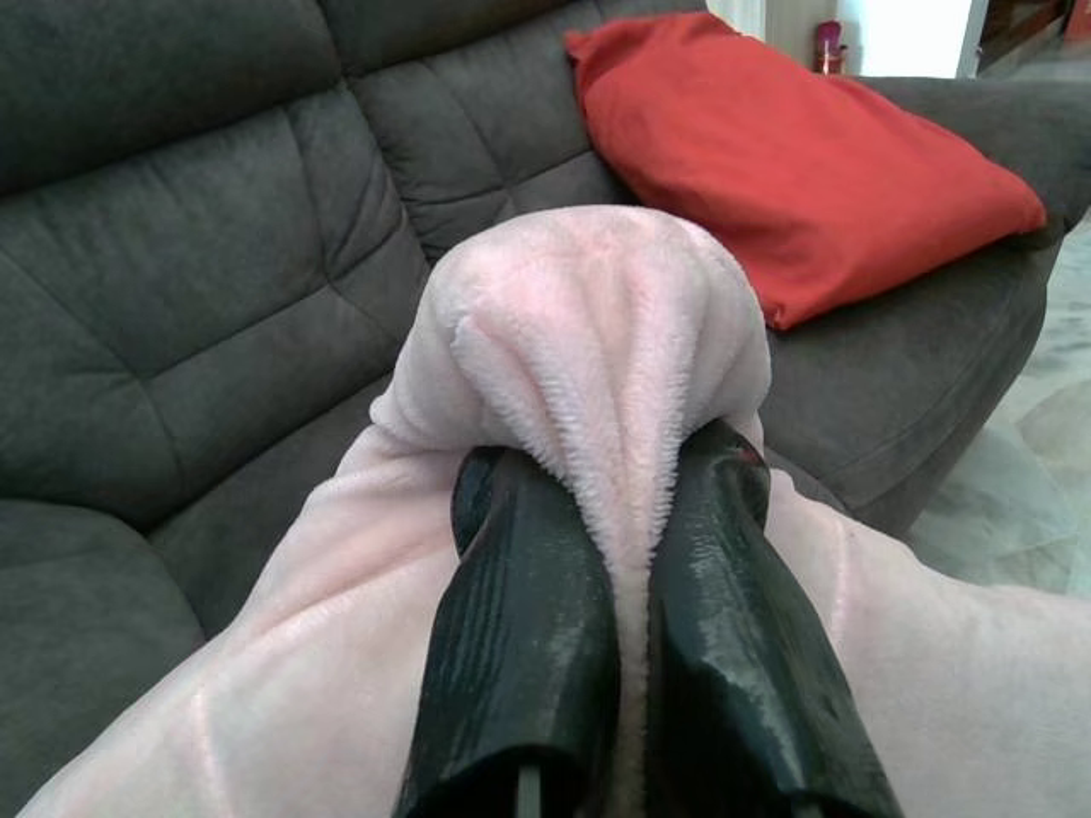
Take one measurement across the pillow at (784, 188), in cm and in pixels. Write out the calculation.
Actual size: about 53.4 cm
Edge pixels: (576, 76), (933, 268)
Size in the image = sqrt((933 - 576)^2 + (268 - 76)^2) = 405 px
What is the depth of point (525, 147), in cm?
93.1
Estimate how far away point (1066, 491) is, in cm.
108.9
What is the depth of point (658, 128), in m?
0.903
